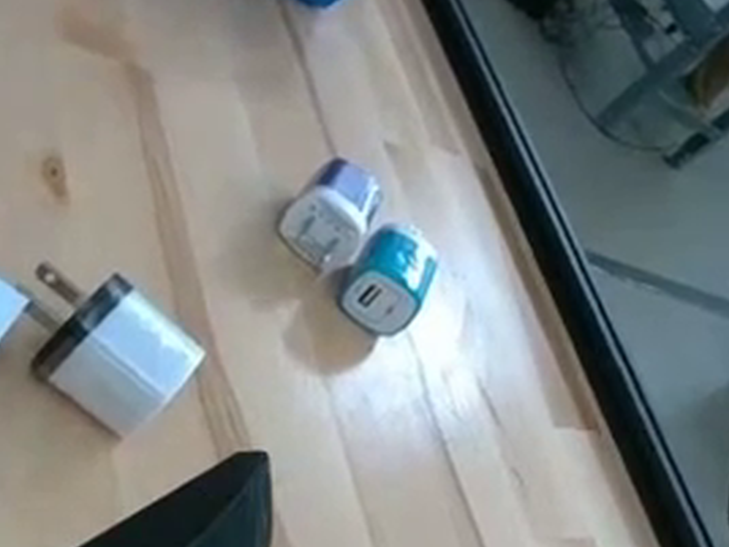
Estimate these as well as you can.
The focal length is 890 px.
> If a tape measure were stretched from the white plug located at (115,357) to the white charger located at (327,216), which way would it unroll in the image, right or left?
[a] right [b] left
[a] right
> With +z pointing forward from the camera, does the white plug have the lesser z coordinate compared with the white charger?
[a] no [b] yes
[b] yes
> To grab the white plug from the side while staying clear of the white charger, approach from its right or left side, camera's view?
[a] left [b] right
[a] left
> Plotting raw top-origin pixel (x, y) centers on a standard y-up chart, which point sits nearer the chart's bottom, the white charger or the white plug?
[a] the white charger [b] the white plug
[a] the white charger
